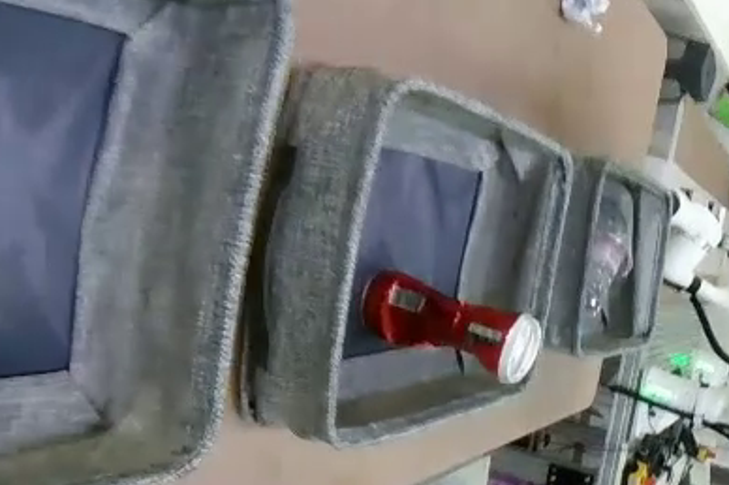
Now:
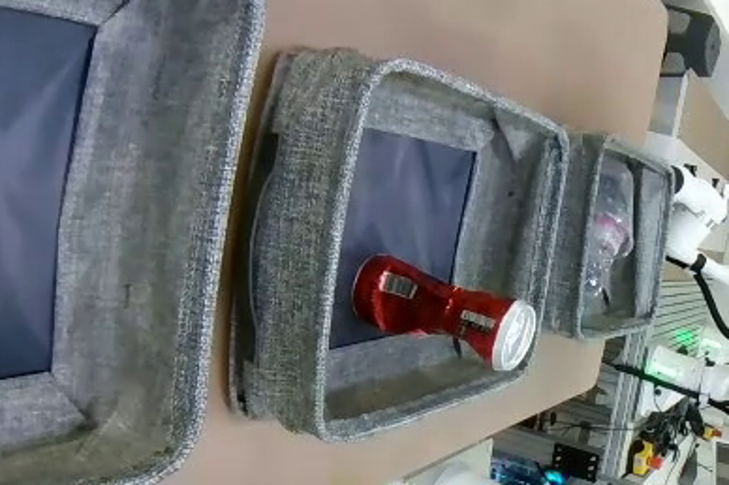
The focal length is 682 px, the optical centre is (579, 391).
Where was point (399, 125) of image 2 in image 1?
[410, 143]
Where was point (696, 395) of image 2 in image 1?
[690, 417]
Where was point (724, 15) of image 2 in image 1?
[720, 43]
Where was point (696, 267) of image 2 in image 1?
[691, 290]
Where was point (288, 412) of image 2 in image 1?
[299, 419]
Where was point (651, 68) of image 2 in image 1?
[649, 94]
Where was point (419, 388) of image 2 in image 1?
[425, 399]
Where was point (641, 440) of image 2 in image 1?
[635, 461]
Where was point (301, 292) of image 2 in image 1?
[315, 301]
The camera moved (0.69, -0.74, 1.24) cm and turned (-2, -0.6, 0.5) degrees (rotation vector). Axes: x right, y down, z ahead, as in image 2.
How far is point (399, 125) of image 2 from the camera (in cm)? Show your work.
Match in image 1: (410, 143)
Lens distortion: too large to triangulate
Depth by eye: about 45.0 cm
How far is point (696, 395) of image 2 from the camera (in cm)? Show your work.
Match in image 1: (690, 417)
Lens distortion: small
Without the rotation = (690, 417) rotated by (2, 0.6, -0.5) degrees = (697, 392)
Shift in y = 392 - 395 = -3 px, too small to triangulate
Depth by eye: about 199.1 cm
